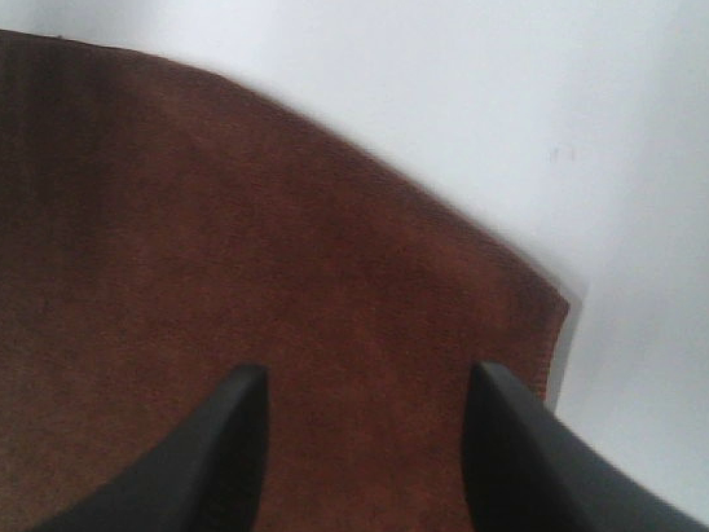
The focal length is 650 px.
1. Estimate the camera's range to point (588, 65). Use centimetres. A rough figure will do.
23 cm
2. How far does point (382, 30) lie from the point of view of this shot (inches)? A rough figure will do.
10 in
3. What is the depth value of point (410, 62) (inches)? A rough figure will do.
10 in
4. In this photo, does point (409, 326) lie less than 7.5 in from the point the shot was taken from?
no
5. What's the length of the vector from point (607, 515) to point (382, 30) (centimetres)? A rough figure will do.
22 cm
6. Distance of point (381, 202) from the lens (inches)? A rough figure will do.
10 in
